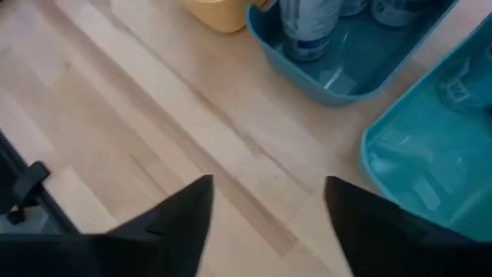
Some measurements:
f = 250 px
Input: Measure the sideways offset of the teal tray at pixel [426, 149] from the jaws. I need it in cm.
Output: Right by 17.7 cm.
Input: Looking down the gripper's axis, how far ahead of the tips is the teal tray at pixel [426, 149] (cm)?
Output: 14.4 cm.
